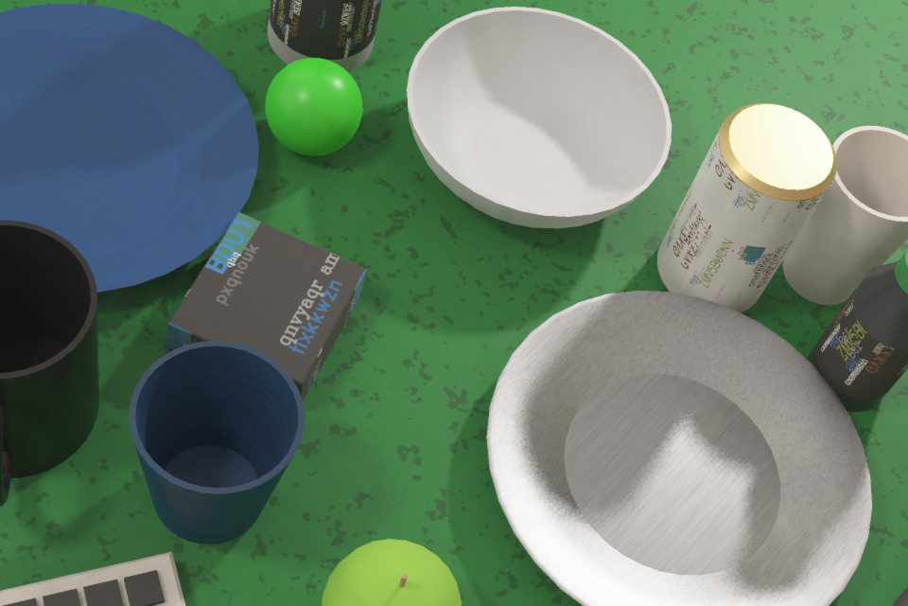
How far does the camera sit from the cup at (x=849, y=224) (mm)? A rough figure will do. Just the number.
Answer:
840
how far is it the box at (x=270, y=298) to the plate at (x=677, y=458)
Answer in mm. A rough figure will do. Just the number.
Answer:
238
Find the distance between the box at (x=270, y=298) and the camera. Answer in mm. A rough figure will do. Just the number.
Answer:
807
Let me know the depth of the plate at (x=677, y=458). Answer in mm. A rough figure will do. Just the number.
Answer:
828
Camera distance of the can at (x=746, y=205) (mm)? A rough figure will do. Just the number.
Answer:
804
